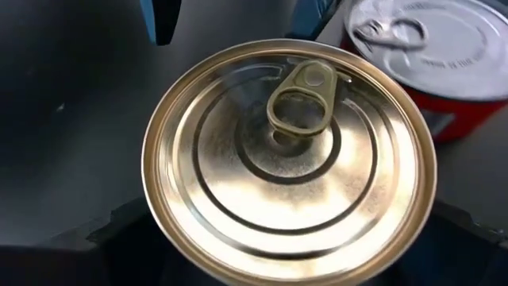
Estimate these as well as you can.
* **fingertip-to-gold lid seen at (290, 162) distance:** 3.1 centimeters.
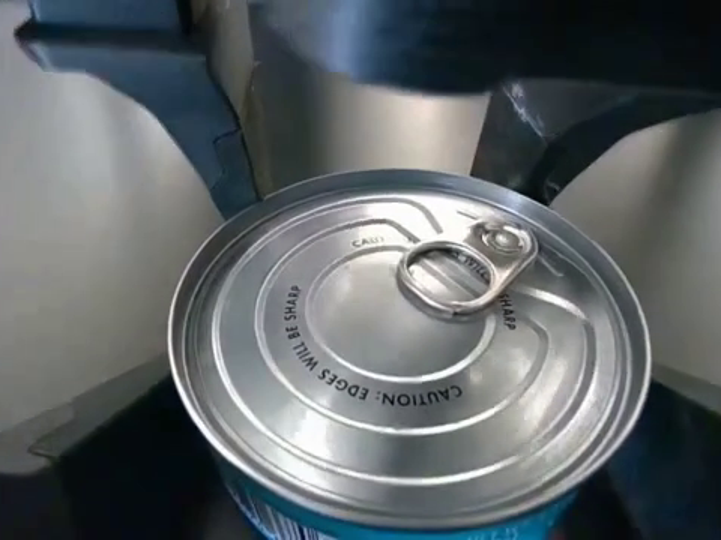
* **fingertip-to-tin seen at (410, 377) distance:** 2.5 centimeters.
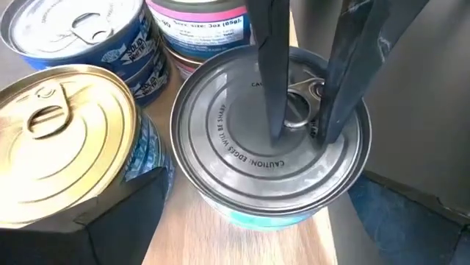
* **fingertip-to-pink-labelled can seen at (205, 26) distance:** 7.7 centimeters.
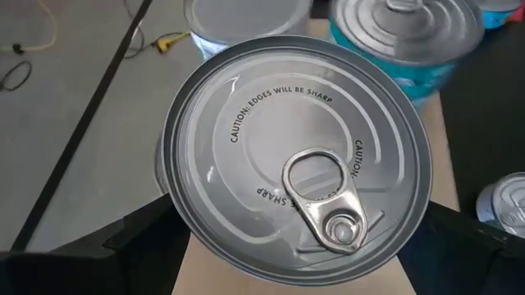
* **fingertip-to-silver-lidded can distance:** 3.4 centimeters.
